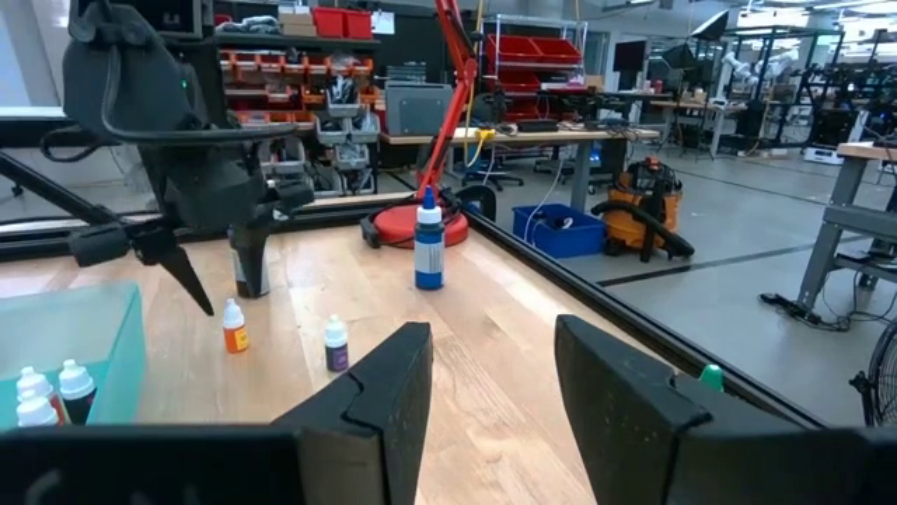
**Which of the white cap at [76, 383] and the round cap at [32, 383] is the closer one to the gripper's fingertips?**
round cap

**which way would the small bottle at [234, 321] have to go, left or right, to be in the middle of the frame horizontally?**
right

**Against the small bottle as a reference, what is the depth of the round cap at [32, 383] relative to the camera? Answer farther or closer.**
closer

